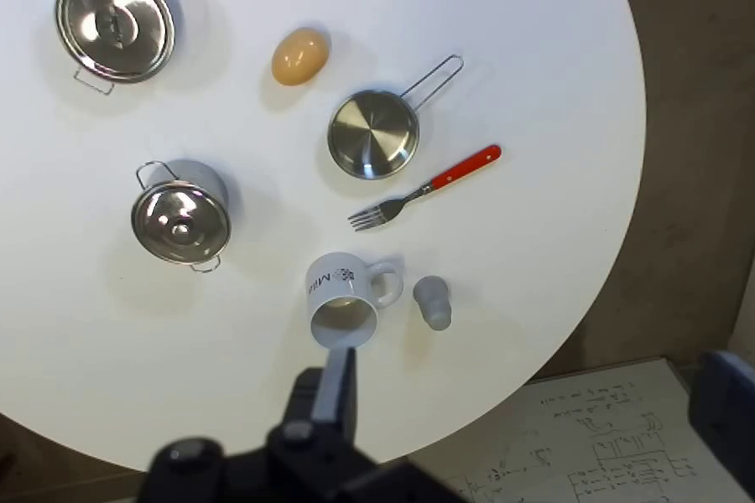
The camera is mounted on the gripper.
The silver pot at x=179, y=216 — depth in mm? Tell me briefly. The silver pot at x=179, y=216 is at a depth of 607 mm.
Is the silver pot at x=179, y=216 small enough across to fit a 60 mm opening? Return a boolean. False
